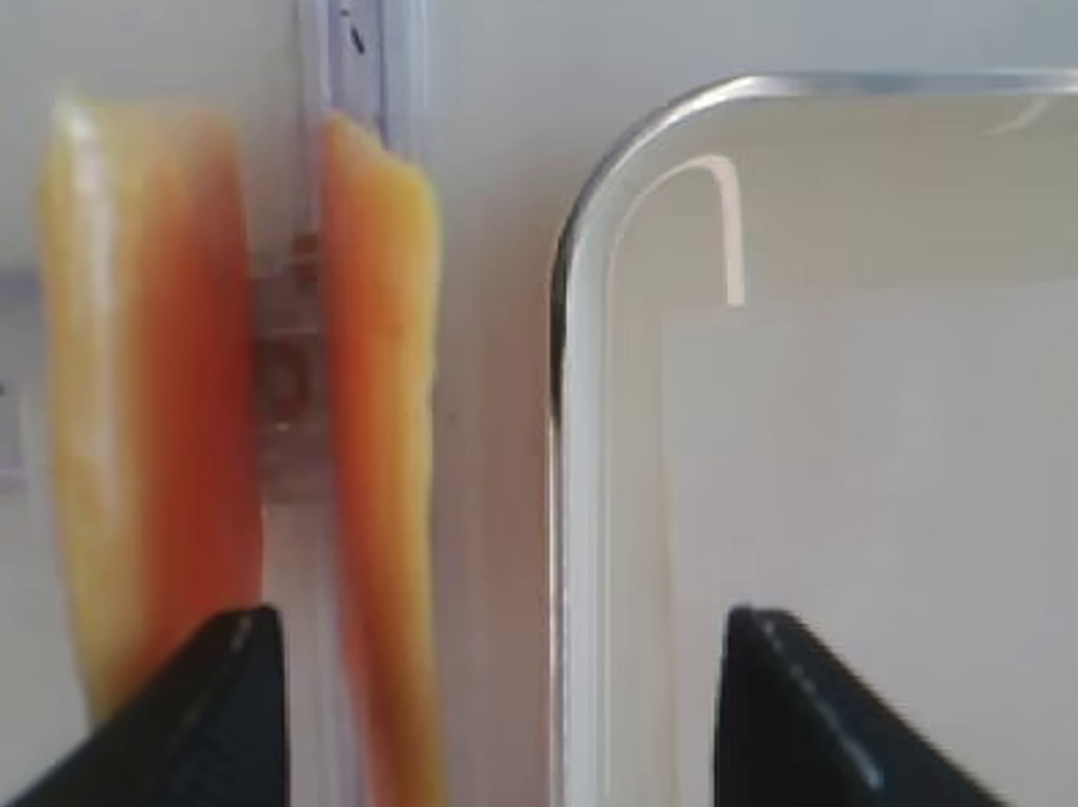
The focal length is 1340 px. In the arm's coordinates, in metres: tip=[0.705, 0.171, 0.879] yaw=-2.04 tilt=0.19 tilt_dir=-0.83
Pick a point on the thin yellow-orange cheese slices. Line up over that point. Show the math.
Thin yellow-orange cheese slices: pixel (384, 575)
Spot straight below the gripper: (455, 418)
Error right in the image ≈ -0.011 m
Error up in the image ≈ 0.009 m, after correcting for the viewing angle (in raw pixels, the point is below the landing spot)
Image right, in the arm's axes = (cos(yaw), sin(yaw)) = (cos(-2.04), sin(-2.04)) = (-0.452, -0.892)
Image up, in the arm's axes = (-sin(yaw), cos(yaw)) = (0.892, -0.452)
Move = error right * image right + error up * image up = -0.011 * (-0.452, -0.892) + 0.009 * (0.892, -0.452) = (0.013, 0.006) m
Goal = tip + move = (0.705, 0.171) + (0.013, 0.006) = (0.718, 0.177) m
Distance to move = sqrt(0.013^2 + 0.006^2) = 0.014 m
Lined up before moving (within 0.02 m)? 0.014 < 0.02, so yes
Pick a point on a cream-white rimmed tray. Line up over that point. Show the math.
Cream-white rimmed tray: pixel (562, 575)
Spot straight below the gripper: (455, 418)
Error right in the image ≈ 0.017 m
Error up in the image ≈ -0.026 m
Image right, in the arm's axes = (cos(yaw), sin(yaw)) = (cos(-2.04), sin(-2.04)) = (-0.452, -0.892)
Image up, in the arm's axes = (-sin(yaw), cos(yaw)) = (0.892, -0.452)
Move = error right * image right + error up * image up = 0.017 * (-0.452, -0.892) + (-0.026) * (0.892, -0.452) = (-0.031, -0.003) m
Goal = tip + move = (0.705, 0.171) + (-0.031, -0.003) = (0.674, 0.168) m
Distance to move = sqrt((-0.031)^2 + (-0.003)^2) = 0.031 m
Lined up before moving (within 0.02 m)? 0.031 >= 0.02, so no
